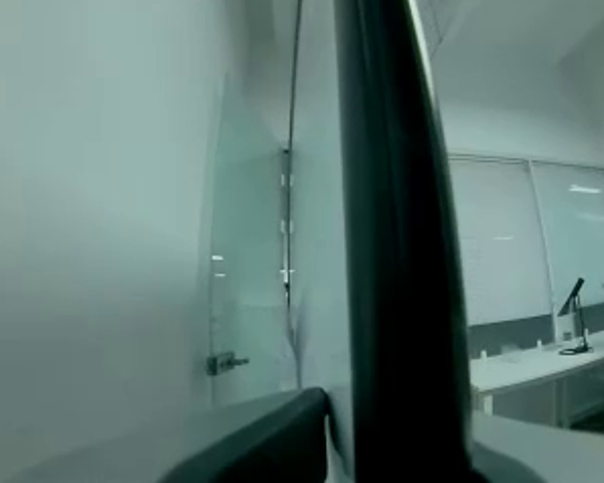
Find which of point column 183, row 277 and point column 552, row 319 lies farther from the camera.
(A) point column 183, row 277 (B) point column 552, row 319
B
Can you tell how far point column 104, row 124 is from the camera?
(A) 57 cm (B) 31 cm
A
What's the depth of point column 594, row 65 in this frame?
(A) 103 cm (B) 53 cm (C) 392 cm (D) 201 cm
D
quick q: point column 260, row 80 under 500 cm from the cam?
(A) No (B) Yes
B
